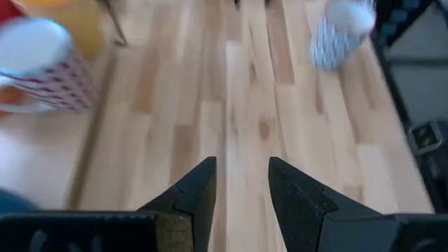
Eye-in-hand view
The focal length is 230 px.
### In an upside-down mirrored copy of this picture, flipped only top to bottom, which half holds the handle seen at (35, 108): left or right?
Left.

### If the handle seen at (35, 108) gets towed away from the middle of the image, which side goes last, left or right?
Right.

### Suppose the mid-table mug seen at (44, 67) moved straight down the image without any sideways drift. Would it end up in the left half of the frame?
Yes.

